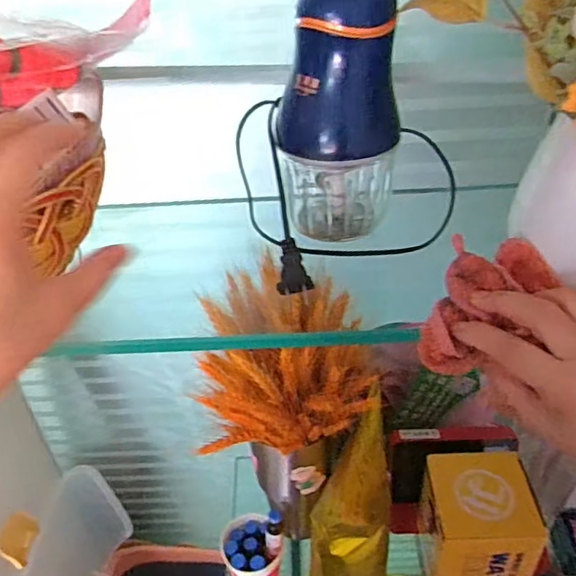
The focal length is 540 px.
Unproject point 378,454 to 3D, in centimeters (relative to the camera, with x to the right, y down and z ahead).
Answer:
(8.8, 16.4, 53.1)

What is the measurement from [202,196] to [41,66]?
181 mm

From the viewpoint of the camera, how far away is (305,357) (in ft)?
1.707

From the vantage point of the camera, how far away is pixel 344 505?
479mm

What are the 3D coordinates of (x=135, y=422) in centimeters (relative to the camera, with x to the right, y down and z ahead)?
(-22.3, 19.7, 78.4)

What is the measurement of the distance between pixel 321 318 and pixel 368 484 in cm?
16.3

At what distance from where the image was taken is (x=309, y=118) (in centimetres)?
41.8

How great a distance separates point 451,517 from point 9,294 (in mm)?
470

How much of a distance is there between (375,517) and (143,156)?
0.410m

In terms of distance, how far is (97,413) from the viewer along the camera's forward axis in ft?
2.530

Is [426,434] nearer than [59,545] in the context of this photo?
Yes

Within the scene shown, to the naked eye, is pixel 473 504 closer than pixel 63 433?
Yes

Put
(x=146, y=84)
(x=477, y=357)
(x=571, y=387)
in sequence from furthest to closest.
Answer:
(x=146, y=84)
(x=477, y=357)
(x=571, y=387)

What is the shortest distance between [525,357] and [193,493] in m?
0.673

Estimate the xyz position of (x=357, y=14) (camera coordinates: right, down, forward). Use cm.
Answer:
(4.7, -18.7, 37.7)

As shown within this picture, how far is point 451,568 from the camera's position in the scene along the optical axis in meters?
0.544

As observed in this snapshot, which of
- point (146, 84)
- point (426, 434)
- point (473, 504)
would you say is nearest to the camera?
point (146, 84)

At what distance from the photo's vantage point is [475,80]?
1.771 feet

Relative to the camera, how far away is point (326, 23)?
1.260 feet

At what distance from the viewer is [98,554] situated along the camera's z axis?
2.690ft

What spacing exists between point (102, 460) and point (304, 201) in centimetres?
56.9

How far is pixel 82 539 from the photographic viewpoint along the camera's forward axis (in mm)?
814

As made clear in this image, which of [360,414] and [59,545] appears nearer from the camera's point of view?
[360,414]
